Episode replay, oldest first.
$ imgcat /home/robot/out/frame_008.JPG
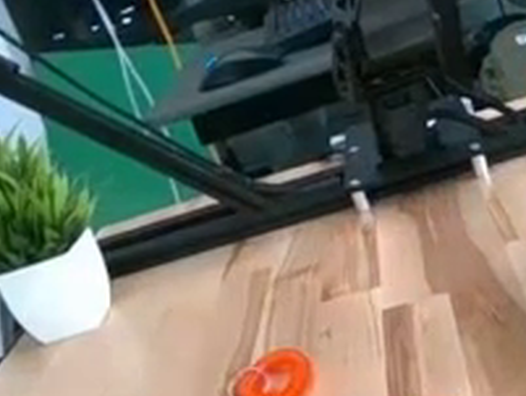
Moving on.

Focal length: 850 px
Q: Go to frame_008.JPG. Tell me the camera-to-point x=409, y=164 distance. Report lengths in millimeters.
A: 747 millimetres.
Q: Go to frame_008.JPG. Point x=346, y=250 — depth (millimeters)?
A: 663 millimetres.
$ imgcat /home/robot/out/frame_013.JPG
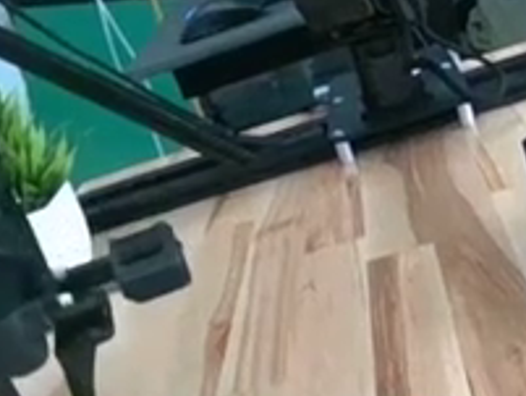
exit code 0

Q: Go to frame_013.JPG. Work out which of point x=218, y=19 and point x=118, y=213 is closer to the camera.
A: Point x=118, y=213.
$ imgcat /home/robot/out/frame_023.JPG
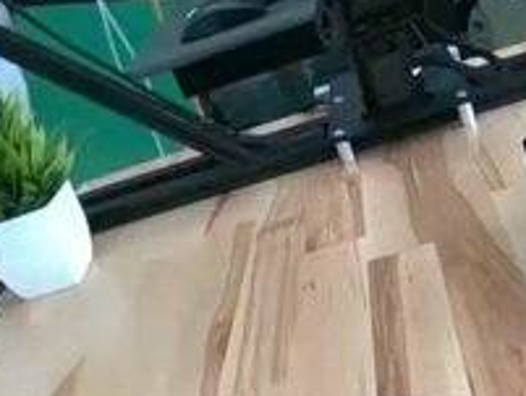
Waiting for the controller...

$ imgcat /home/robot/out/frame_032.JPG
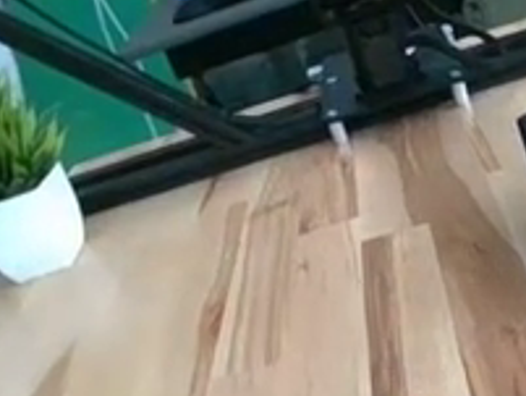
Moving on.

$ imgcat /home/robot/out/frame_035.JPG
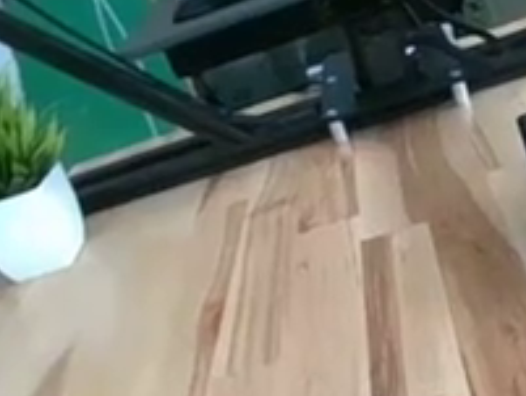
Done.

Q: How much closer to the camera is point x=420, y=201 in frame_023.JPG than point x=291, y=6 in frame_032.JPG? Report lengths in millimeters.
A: 508 millimetres.
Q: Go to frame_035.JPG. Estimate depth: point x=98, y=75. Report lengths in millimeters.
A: 748 millimetres.
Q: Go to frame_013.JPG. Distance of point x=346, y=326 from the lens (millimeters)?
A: 474 millimetres.
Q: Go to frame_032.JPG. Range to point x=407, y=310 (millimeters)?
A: 444 millimetres.
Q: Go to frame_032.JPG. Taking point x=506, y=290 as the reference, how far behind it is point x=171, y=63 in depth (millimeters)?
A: 696 millimetres.
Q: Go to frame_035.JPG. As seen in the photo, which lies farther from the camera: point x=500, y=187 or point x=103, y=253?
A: Point x=103, y=253.
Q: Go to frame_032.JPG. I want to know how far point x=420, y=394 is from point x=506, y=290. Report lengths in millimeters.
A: 88 millimetres.
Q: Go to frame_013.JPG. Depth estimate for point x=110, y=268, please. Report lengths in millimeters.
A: 423 millimetres.
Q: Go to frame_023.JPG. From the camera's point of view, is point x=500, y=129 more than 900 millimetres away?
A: Nope.
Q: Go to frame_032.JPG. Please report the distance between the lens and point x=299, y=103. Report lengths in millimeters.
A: 812 millimetres.
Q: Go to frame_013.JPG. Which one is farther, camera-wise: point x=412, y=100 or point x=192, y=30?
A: Point x=192, y=30.
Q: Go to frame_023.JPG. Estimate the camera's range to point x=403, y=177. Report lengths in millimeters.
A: 650 millimetres.
